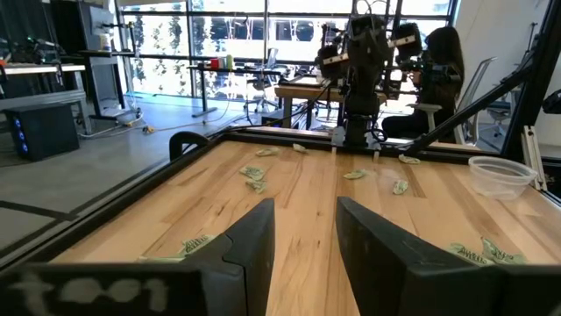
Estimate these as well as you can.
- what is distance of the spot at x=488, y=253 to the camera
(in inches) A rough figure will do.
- 14 inches
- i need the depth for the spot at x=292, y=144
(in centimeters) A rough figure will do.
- 78 centimeters
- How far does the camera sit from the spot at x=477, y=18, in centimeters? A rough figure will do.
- 336 centimeters
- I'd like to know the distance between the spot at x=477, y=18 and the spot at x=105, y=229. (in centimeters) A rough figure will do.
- 433 centimeters
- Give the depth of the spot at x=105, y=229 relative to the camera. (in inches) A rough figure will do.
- 15 inches
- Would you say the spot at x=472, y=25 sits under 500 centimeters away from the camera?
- Yep
